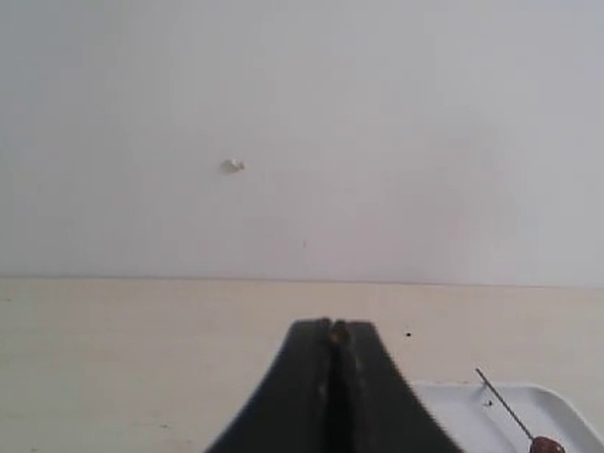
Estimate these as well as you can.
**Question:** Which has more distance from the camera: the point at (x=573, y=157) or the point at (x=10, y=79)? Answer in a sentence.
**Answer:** Between the point at (x=10, y=79) and the point at (x=573, y=157), the more distant from the lens is the point at (x=573, y=157).

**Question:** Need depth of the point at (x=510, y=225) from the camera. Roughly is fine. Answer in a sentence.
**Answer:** The scene depth at the point at (x=510, y=225) is 80 centimetres.

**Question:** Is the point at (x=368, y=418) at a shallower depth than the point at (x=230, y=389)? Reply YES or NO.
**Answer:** YES

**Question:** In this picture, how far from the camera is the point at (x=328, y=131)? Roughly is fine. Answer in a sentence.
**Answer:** The point at (x=328, y=131) is at a depth of 70 centimetres.

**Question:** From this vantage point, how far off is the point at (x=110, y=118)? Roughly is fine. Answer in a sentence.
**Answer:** The camera is separated from the point at (x=110, y=118) by 65 centimetres.

